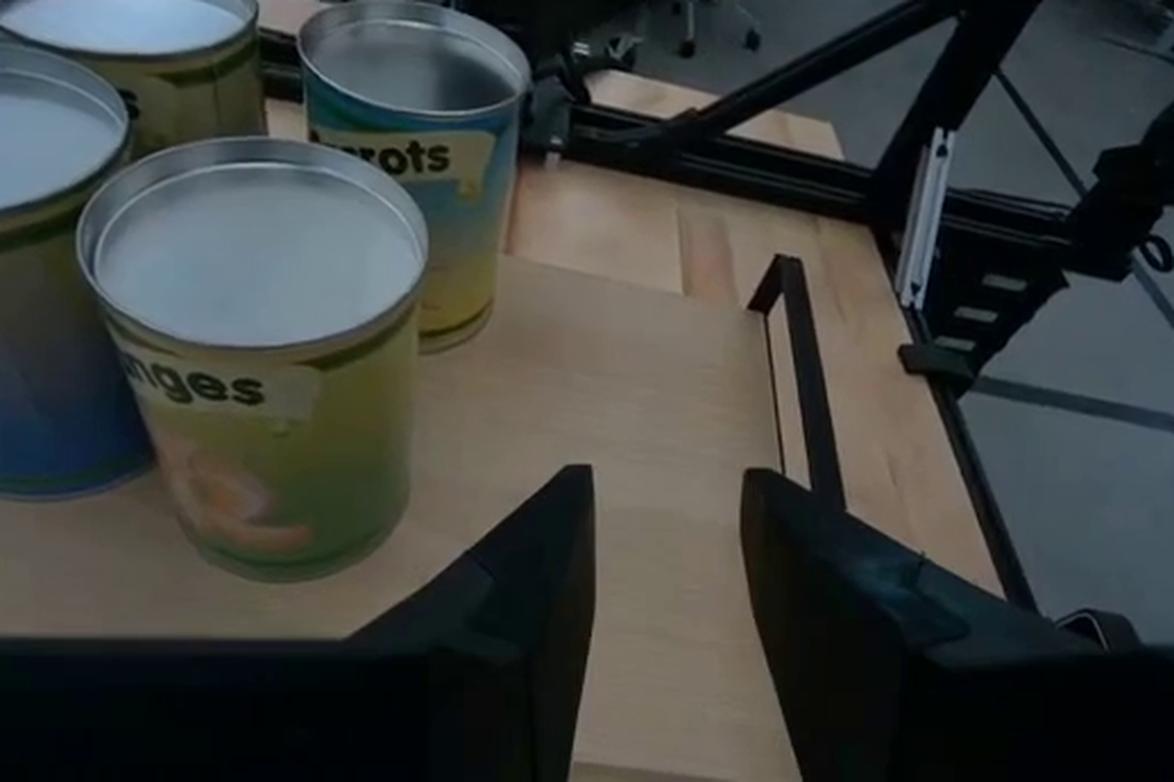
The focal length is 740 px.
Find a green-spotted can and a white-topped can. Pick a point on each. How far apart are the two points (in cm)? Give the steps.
Green-spotted can: at (415, 75), depth ≈ 23.3 cm
White-topped can: at (254, 236), depth ≈ 15.8 cm
Gap across the image ≈ 6.8 cm
Depth gap = 23.3 - 15.8 = 7.5 cm
Total distance = √(gap across the image² + depth gap²) = √(6.8² + 7.5²) = 10.1 cm
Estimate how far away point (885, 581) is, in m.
0.071
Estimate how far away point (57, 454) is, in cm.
19.4
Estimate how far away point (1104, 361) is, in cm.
206.8
